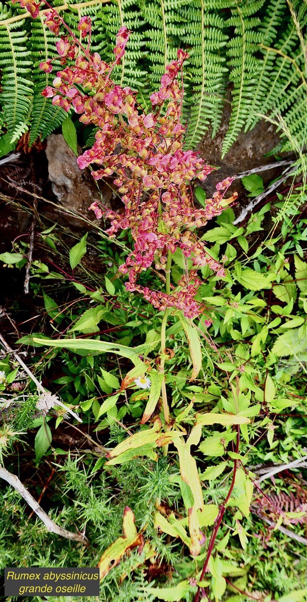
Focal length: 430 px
### From the viewpoint of this shot, is the plant stem seen at 164,343 under 30 cm away?
A. No B. Yes
A. No

### Need to know the nearer one: the yellowing leaf seen at 193,485 or the spot at pixel 35,220.
A. the spot at pixel 35,220 B. the yellowing leaf seen at 193,485
B. the yellowing leaf seen at 193,485

### How far away does the gray rock seen at 71,182 sit from the point where this was shot?
A. 84.6 cm B. 56.3 cm
A. 84.6 cm

